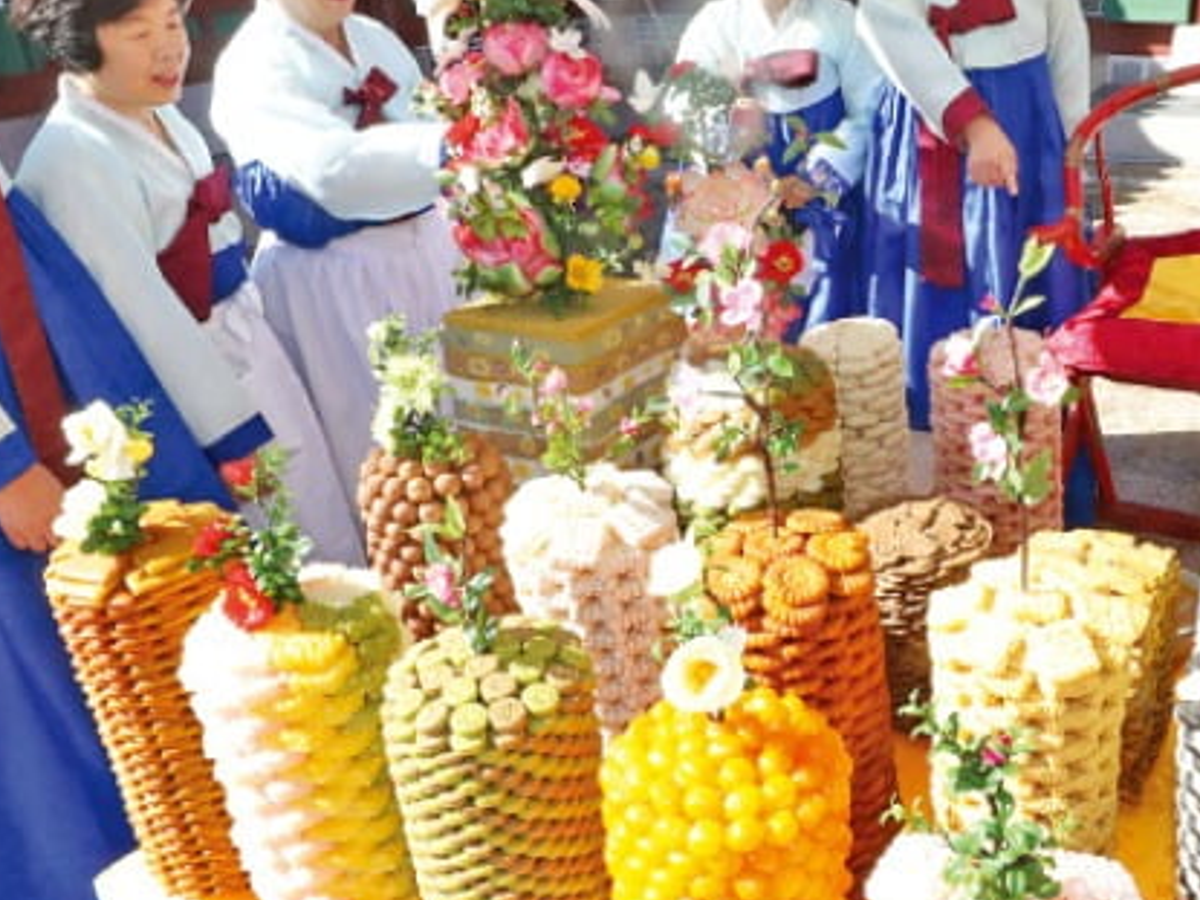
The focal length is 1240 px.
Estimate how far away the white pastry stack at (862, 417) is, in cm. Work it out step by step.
Edge pixels: (844, 319), (892, 504)
True size ≈ 19.6 cm
Apparent size = √((892 − 844)² + (504 − 319)²) = 191 px
Depth = focal length × true size ÷ apparent size = 1240 × 19.6 ÷ 191 = 127.2 cm
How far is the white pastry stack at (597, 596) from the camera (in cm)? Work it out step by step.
Edge pixels: (636, 469), (606, 738)
True size ≈ 21.7 cm
Apparent size = √((636 − 606)² + (738 − 469)²) = 271 px
Depth = focal length × true size ÷ apparent size = 1240 × 21.7 ÷ 271 = 99.3 cm
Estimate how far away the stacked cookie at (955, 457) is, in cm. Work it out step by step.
Edge pixels: (995, 331), (1004, 552)
True size ≈ 22.4 cm
Apparent size = √((1004 − 995)² + (552 − 331)²) = 221 px
Depth = focal length × true size ÷ apparent size = 1240 × 22.4 ÷ 221 = 125.7 cm
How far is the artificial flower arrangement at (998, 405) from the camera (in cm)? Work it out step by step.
Edge pixels: (1043, 230), (1021, 582)
True size ≈ 23.7 cm
Apparent size = √((1043 − 1021)² + (582 − 230)²) = 353 px
Depth = focal length × true size ÷ apparent size = 1240 × 23.7 ÷ 353 = 83.3 cm
